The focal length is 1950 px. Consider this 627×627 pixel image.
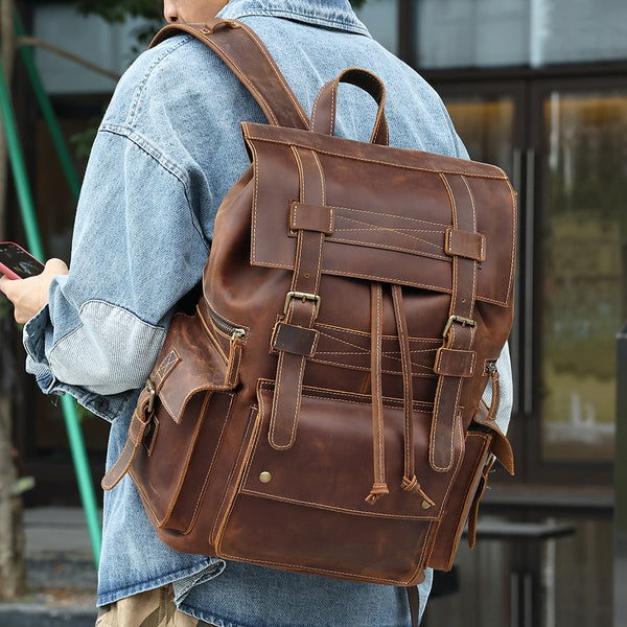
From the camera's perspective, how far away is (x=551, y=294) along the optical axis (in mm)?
15011

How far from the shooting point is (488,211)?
2617mm

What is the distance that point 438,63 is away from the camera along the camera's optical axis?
46.6 ft

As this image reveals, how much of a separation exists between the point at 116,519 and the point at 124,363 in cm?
30

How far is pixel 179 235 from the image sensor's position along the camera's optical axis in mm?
2529

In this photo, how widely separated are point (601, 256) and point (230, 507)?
1271 centimetres

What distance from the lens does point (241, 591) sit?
2686 millimetres

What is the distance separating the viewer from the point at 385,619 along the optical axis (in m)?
2.93

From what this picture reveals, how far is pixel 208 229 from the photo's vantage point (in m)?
2.65

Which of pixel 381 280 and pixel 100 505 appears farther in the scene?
pixel 100 505

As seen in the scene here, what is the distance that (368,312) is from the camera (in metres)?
2.42

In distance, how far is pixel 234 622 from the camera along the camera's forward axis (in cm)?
267

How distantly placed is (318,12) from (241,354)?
0.86 meters

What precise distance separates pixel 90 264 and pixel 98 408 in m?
0.27

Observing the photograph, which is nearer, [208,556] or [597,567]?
[208,556]

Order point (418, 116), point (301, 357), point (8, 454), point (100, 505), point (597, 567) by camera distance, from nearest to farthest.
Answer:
point (301, 357) → point (418, 116) → point (8, 454) → point (597, 567) → point (100, 505)

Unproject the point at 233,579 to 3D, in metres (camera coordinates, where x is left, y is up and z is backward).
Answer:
(0.11, -0.37, -2.68)

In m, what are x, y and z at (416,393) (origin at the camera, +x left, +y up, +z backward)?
(-0.13, -0.10, -2.50)

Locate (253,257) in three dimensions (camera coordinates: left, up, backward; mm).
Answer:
(72, 67, -2326)

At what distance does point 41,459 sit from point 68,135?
242cm

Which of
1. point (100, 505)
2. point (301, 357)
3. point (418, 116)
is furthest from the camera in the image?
point (100, 505)

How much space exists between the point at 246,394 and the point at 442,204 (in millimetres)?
388

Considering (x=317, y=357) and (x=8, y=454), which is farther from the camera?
(x=8, y=454)
